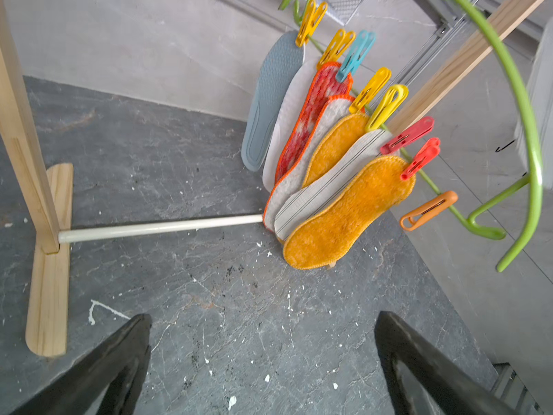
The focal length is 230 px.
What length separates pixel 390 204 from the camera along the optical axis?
0.967ft

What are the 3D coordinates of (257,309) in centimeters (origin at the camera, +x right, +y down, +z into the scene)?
(-2.9, 14.2, 35.0)

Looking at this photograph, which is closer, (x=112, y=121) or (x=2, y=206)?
(x=2, y=206)

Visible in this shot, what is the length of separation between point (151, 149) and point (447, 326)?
72.7cm

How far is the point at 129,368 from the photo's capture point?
0.08 m

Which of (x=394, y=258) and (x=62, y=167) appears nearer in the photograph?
(x=62, y=167)

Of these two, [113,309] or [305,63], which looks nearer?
[113,309]

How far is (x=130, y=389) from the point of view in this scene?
8.2cm

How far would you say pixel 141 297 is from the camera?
11.09 inches

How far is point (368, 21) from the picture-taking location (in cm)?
56.0

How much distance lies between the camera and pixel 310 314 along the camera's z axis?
390 mm

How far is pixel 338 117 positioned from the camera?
306mm

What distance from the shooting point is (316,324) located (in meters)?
0.39

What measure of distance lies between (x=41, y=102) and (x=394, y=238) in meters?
0.80

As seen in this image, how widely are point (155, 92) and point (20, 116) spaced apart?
399 millimetres

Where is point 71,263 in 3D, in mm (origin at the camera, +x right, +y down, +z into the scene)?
(-243, 62, 263)

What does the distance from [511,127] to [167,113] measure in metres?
0.81

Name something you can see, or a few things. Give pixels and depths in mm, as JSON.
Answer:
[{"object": "clipped insoles", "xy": [346, 222], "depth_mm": 323}]
